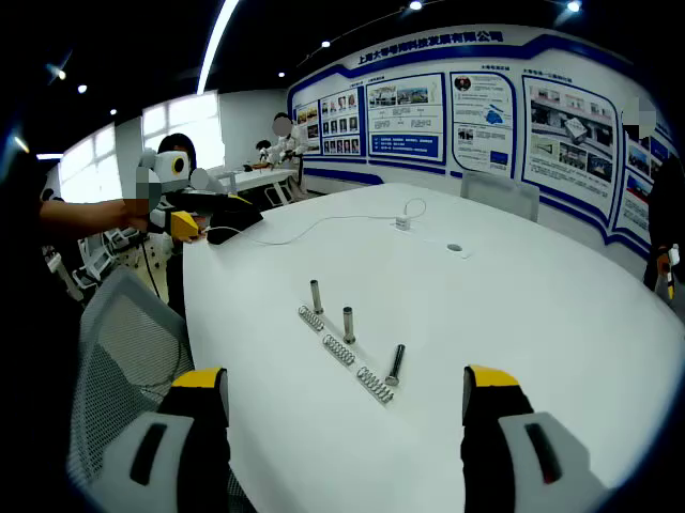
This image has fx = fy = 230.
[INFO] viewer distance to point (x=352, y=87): 2.45 m
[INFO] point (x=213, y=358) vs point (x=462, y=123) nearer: point (x=213, y=358)
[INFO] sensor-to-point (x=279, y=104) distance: 3.80 m
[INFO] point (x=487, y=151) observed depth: 1.60 m
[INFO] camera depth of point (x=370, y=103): 2.38 m
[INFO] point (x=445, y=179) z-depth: 2.11 m
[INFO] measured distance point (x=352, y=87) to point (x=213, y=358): 3.44 m
